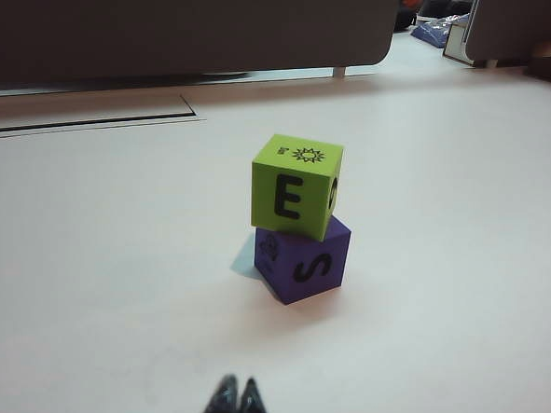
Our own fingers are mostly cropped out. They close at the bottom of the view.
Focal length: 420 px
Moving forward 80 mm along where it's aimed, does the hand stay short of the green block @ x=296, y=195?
yes
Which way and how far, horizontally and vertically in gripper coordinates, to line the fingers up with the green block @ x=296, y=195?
0.7 in to the right and 1.4 in down
